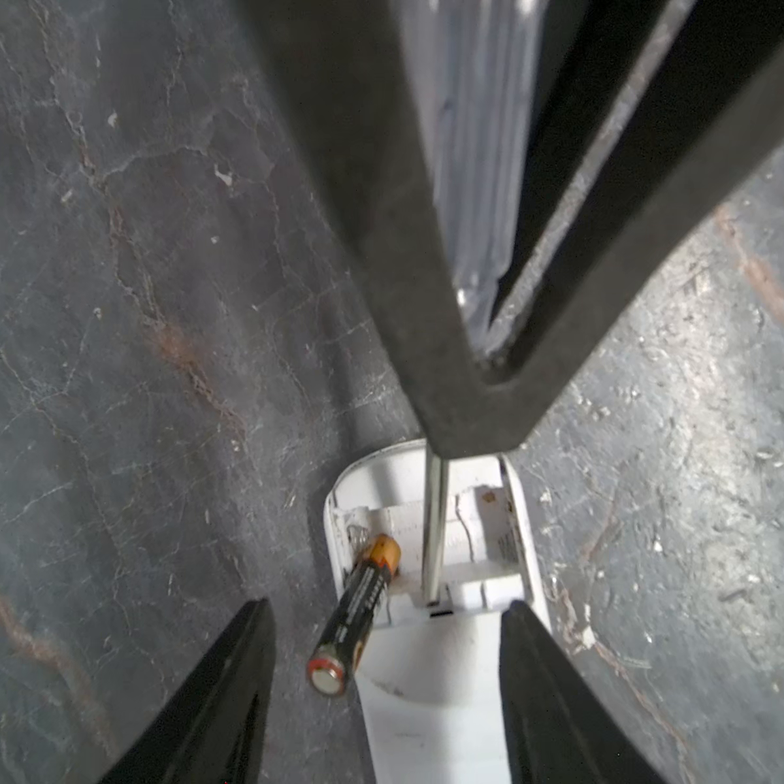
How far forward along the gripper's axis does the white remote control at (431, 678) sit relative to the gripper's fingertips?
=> 15 mm.
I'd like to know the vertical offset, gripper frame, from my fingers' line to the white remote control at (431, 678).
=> Down 40 mm.
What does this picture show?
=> A gripper holds a thin metal rod over the open battery compartment of a white device, with a battery sticking out of it, on a dark grey, marble-like surface.
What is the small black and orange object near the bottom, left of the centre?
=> A battery
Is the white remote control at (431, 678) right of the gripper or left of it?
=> Right.
